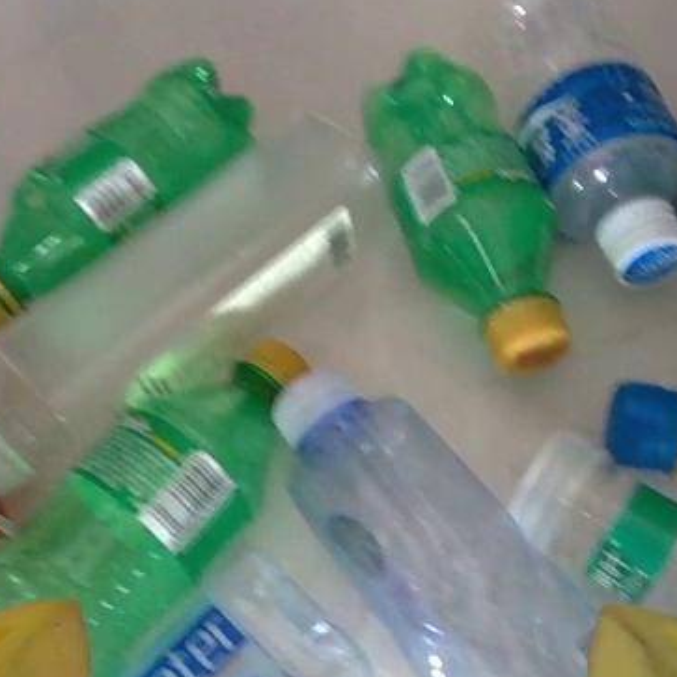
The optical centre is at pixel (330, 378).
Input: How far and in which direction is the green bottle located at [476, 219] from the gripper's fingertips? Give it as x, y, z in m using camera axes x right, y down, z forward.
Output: (0.054, -0.094, 0.185)
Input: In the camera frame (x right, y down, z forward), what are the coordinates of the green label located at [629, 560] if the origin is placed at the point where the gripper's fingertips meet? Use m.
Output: (0.089, 0.021, 0.126)
